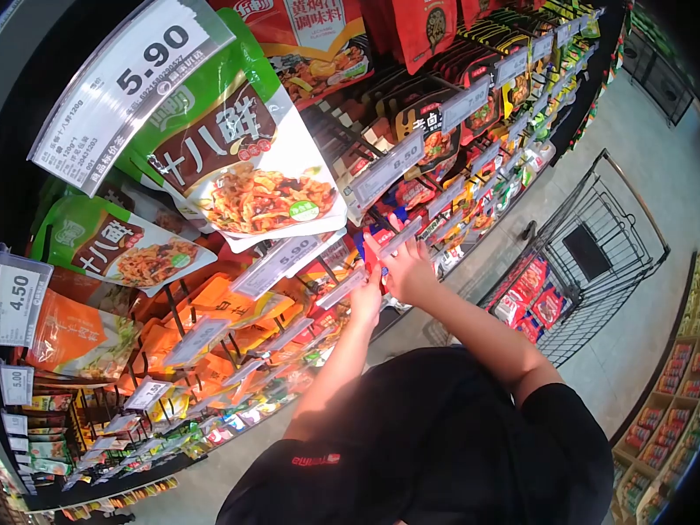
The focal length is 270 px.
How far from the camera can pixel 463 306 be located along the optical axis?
1.331ft

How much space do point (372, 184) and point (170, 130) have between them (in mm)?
196

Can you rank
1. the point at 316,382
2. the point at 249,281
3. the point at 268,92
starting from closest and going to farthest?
the point at 268,92, the point at 249,281, the point at 316,382

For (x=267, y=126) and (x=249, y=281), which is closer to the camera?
(x=267, y=126)

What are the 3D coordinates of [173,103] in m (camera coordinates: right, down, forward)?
(-0.114, -0.108, 0.127)

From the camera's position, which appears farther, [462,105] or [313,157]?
[462,105]

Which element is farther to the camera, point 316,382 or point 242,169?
point 316,382

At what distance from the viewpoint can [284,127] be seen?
0.526 ft

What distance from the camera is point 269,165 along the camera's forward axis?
7.22 inches

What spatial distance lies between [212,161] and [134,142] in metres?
0.076

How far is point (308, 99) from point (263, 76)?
172mm

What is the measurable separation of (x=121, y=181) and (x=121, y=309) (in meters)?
0.217

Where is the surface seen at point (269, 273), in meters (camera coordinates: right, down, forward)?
(-0.080, 0.011, 0.261)

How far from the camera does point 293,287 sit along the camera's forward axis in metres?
0.618

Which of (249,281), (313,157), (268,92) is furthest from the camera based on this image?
(249,281)

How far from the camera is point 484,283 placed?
1394mm

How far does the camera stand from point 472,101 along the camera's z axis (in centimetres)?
25.8

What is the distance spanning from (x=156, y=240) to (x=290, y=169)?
165 millimetres

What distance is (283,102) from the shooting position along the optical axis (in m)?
0.149

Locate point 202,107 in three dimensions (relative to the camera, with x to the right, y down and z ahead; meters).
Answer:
(-0.096, -0.106, 0.138)

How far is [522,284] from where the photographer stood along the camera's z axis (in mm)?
932

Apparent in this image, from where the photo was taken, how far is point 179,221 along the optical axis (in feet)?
0.915

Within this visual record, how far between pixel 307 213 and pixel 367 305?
0.304 metres
